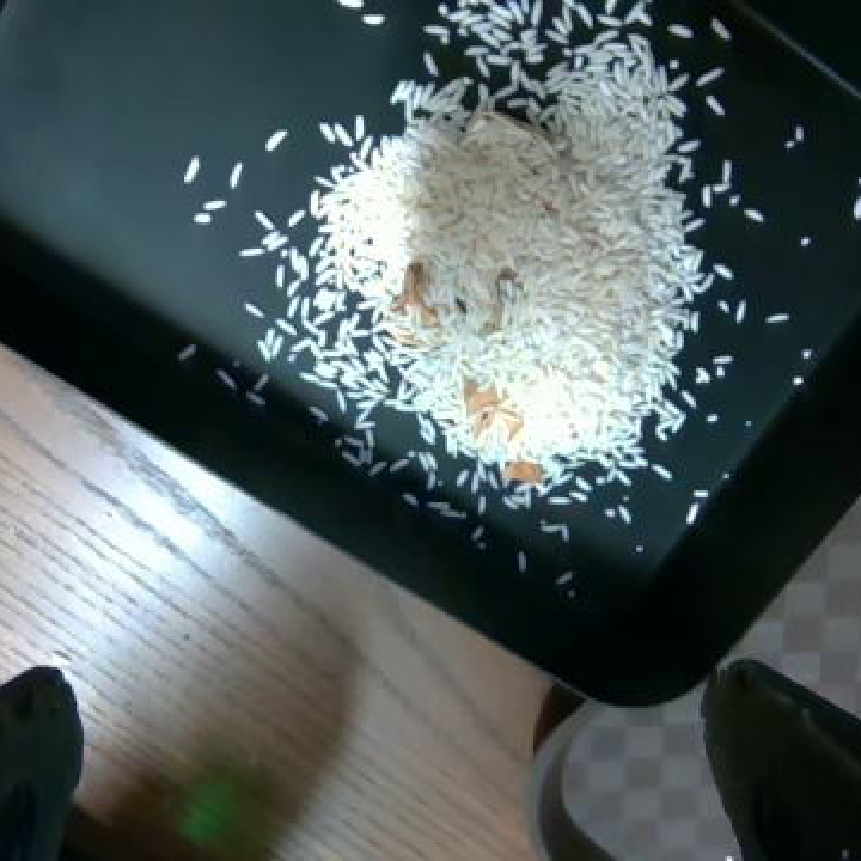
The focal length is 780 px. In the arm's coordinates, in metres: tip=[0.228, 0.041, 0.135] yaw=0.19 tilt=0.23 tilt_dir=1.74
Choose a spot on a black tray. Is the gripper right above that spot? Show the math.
Black tray: at (1, 132)
Going straight down, the gripper lands at: (381, 437)
Gap right in the picture ~ -0.109 m
Gap up in the picture ~ 0.087 m
Picture right, in the arm's axes = (cos(yaw), sin(yaw)) = (cos(0.19), sin(0.19)) = (0.982, 0.189)
Picture up, in the arm's axes = (-sin(yaw), cos(yaw)) = (-0.189, 0.982)
Move = gap right * picture right + gap up * picture up = -0.109 * (0.982, 0.189) + 0.087 * (-0.189, 0.982) = (-0.123, 0.065) m
Target = tip + move = (0.228, 0.041) + (-0.123, 0.065) = (0.105, 0.106) m
Length of the move = sqrt((-0.123)**2 + 0.065**2) = 0.139 m
Lined up (within 0.02 m)? 0.139 >= 0.02, so no
